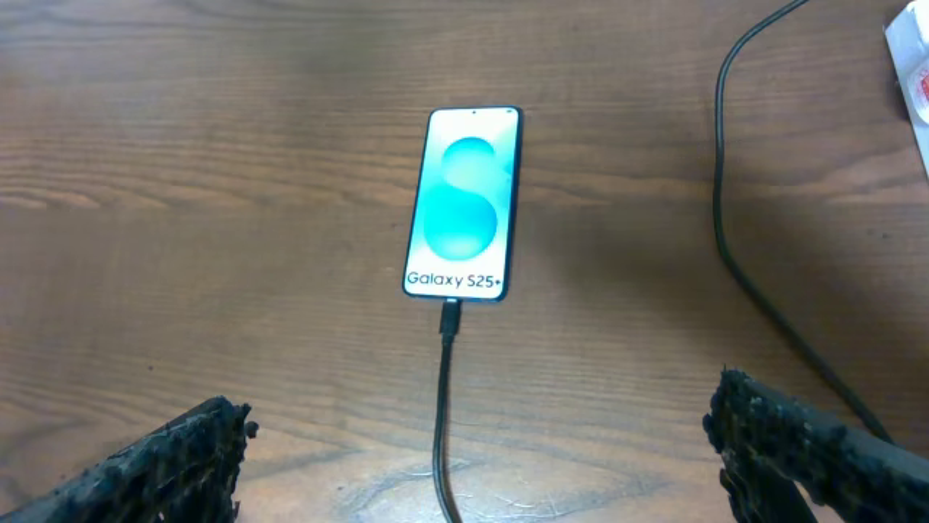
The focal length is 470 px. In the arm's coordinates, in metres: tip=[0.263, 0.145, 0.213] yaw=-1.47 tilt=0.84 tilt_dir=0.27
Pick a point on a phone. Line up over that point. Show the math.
Phone: at (469, 172)
Spot straight below the gripper: (526, 447)
Offset right in the picture ≈ -0.033 m
Offset up in the picture ≈ 0.193 m
Picture right, in the arm's axes = (cos(yaw), sin(yaw)) = (cos(-1.47), sin(-1.47)) = (0.101, -0.995)
Picture up, in the arm's axes = (-sin(yaw), cos(yaw)) = (0.995, 0.101)
Move = offset right × picture right + offset up × picture up = -0.033 × (0.101, -0.995) + 0.193 × (0.995, 0.101) = (0.189, 0.052) m
New position = tip + move = (0.263, 0.145) + (0.189, 0.052) = (0.452, 0.197) m
Distance to move = √(0.189² + 0.052²) = 0.196 m
Lined up already (within 0.02 m)? 0.196 ≥ 0.02, so no
